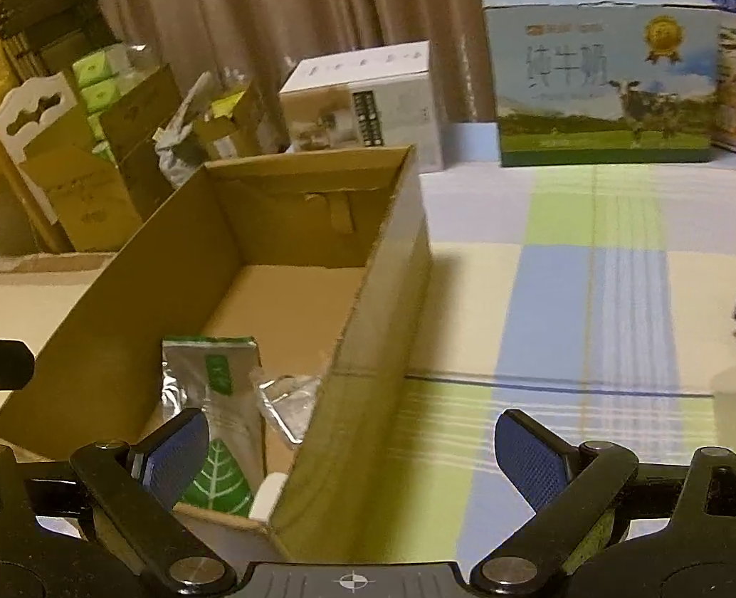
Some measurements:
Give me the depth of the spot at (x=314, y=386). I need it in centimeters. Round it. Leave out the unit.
39
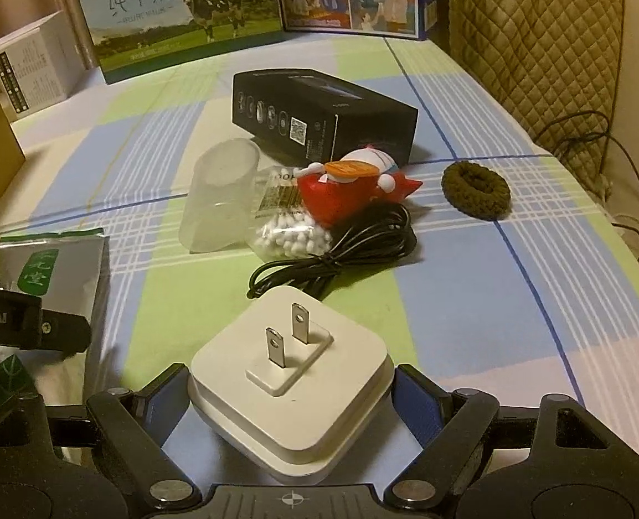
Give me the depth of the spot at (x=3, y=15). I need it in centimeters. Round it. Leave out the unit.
104
